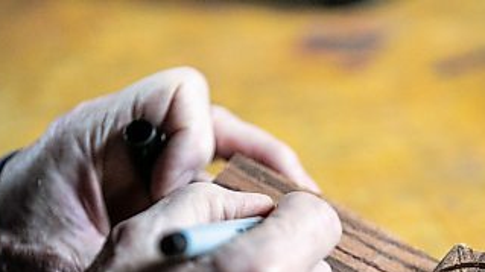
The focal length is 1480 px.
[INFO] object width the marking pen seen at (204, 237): 11 millimeters
